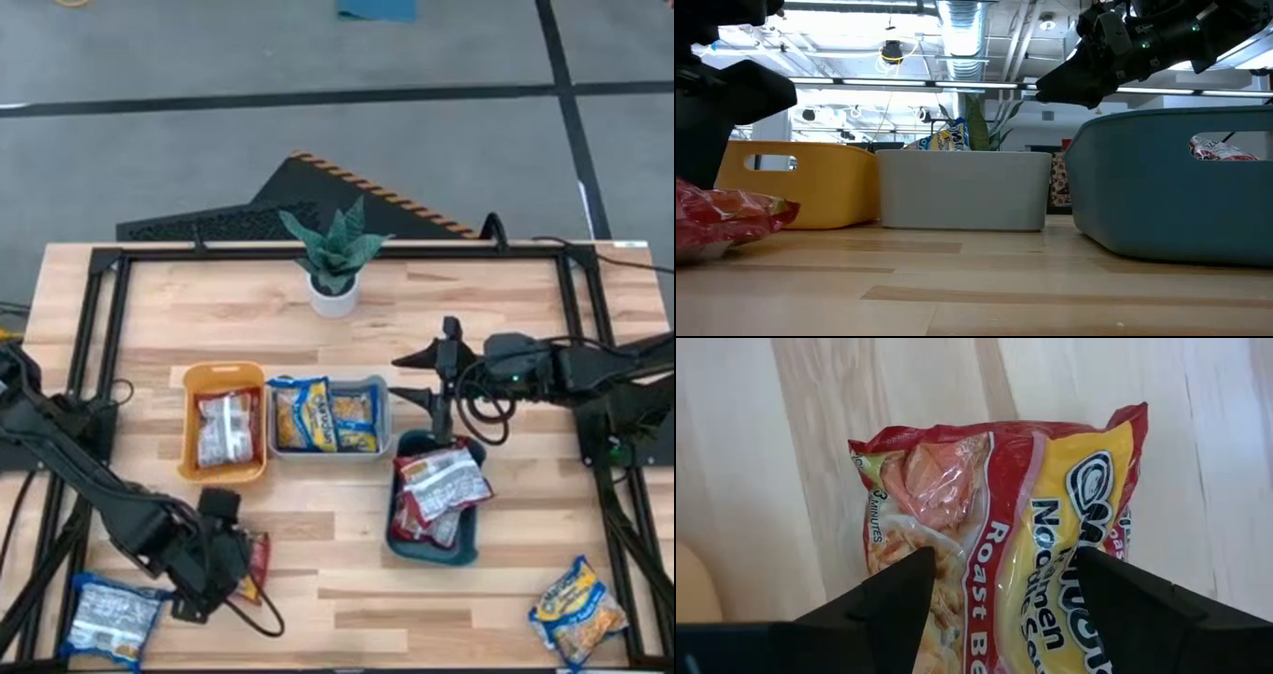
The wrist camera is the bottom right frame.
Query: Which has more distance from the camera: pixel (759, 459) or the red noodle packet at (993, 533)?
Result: Pixel (759, 459) is deeper.
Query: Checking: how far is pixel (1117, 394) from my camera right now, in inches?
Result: It's roughly 5.1 inches from the lens.
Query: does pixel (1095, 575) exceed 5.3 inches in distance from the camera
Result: No.
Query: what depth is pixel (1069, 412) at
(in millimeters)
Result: Depth: 131 millimeters.
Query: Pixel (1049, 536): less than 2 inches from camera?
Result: No.
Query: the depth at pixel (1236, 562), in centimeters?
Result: Estimated at 13.8 centimeters.
